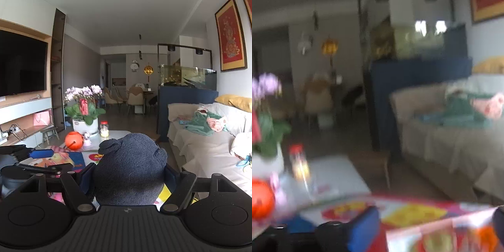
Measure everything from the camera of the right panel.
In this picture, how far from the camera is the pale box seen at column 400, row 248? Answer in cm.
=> It's 33.3 cm away.
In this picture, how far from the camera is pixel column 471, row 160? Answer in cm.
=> It's 106.3 cm away.
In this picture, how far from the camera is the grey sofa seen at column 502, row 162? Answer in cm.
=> It's 89.9 cm away.
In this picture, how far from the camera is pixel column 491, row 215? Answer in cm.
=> It's 34.9 cm away.
